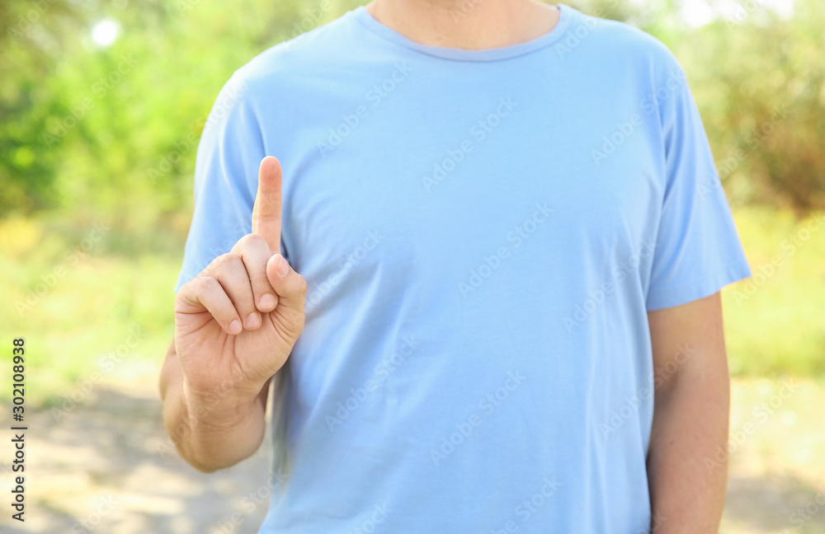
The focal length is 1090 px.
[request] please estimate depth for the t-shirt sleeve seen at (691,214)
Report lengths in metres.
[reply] approximately 1.025 metres
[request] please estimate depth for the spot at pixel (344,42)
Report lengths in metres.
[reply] approximately 1.050 metres
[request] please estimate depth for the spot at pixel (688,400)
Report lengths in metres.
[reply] approximately 1.053 metres
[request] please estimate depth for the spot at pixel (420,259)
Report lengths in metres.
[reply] approximately 0.963 metres
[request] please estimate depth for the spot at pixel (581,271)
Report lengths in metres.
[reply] approximately 0.976 metres
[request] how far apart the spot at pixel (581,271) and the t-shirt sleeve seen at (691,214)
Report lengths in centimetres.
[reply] approximately 13.3 centimetres
